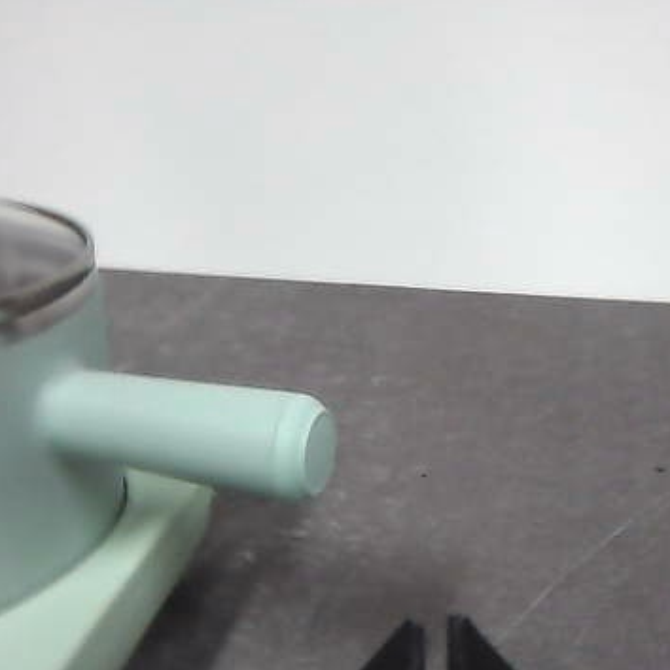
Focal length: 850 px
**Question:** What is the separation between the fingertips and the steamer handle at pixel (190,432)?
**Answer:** 0.143 meters

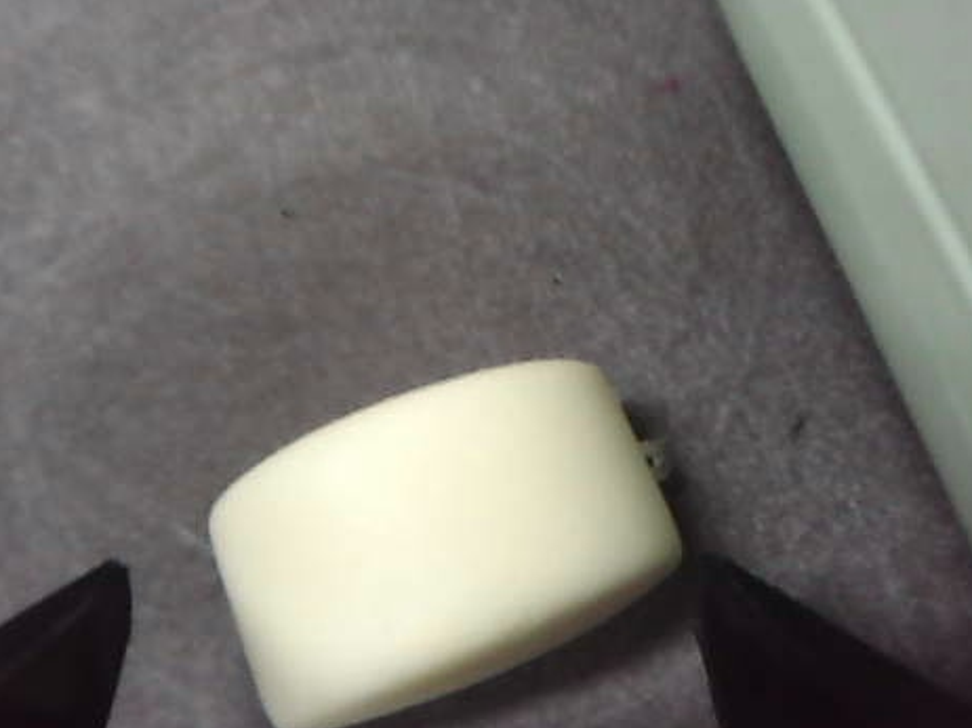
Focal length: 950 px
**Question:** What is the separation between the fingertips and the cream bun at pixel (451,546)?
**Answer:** 0.011 meters

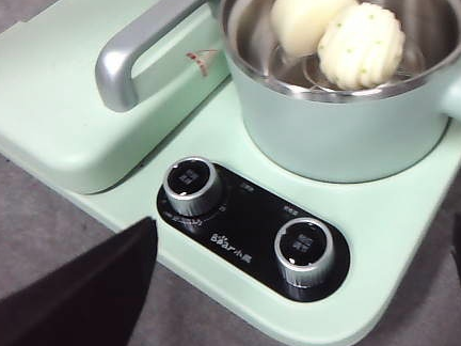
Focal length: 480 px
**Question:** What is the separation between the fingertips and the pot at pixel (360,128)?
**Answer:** 0.155 meters

